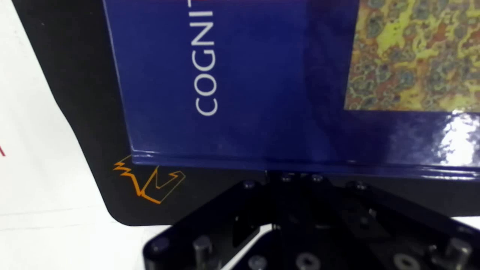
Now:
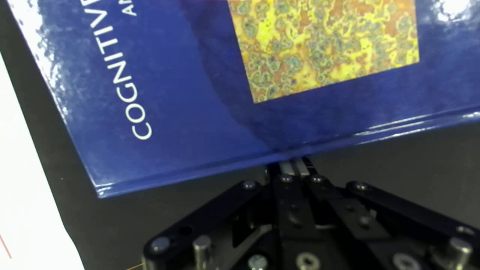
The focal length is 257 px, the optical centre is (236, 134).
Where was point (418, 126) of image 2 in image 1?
out of view
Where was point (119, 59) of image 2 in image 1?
out of view
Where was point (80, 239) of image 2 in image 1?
[77, 114]
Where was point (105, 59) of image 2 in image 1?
out of view
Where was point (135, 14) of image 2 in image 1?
out of view
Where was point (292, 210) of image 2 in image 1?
on the gripper
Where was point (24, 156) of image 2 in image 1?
out of view
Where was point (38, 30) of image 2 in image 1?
out of view
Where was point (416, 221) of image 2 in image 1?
on the gripper
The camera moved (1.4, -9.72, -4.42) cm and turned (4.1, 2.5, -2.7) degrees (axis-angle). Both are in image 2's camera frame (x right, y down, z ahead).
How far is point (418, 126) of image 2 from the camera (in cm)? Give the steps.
Match in image 1: out of view, so can't triangulate
Depth ≈ 12.7 cm
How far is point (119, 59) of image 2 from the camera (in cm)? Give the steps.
Match in image 1: out of view, so can't triangulate
Depth ≈ 13.0 cm
